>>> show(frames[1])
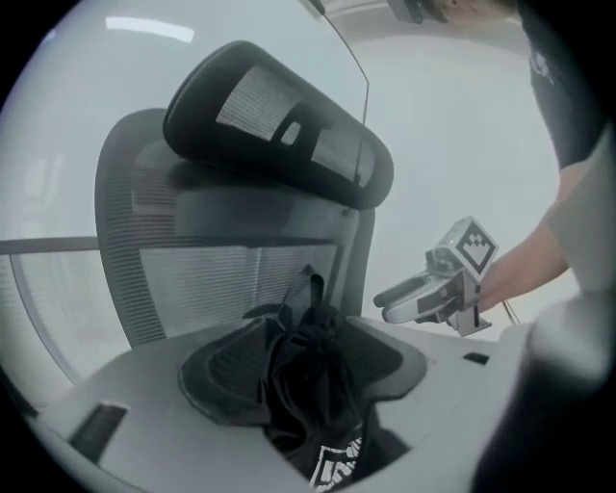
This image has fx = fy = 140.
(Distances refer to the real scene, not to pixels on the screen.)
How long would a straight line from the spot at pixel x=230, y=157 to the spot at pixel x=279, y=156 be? ~7.5cm
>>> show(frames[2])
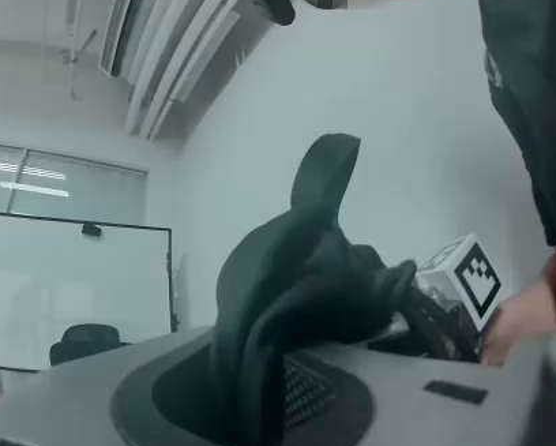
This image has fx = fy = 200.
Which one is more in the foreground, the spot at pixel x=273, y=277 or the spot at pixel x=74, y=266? the spot at pixel x=273, y=277
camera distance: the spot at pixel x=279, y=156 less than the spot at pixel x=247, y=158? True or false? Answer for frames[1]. false
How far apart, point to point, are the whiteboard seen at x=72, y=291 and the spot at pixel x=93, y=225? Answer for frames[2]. ~41.9cm
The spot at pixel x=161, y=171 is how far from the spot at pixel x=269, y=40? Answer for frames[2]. ~146.5cm
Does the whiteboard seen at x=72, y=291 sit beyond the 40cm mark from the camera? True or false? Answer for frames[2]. true
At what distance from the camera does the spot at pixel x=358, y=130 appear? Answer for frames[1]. ~23.4cm
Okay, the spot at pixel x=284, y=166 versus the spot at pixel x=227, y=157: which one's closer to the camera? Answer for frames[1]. the spot at pixel x=227, y=157
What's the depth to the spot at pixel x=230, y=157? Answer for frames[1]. ~15.8cm
